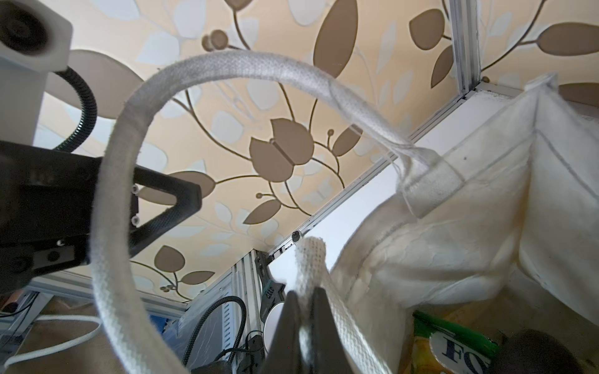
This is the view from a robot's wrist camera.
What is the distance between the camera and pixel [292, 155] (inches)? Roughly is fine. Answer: The depth is 20 inches.
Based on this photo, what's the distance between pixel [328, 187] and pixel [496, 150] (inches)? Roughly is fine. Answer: About 18 inches apart.
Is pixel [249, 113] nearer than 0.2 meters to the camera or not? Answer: nope
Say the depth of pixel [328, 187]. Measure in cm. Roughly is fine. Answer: Its depth is about 60 centimeters.
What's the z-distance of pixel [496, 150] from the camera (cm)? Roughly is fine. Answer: Its depth is about 14 centimeters.
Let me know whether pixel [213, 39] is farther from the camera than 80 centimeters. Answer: nope
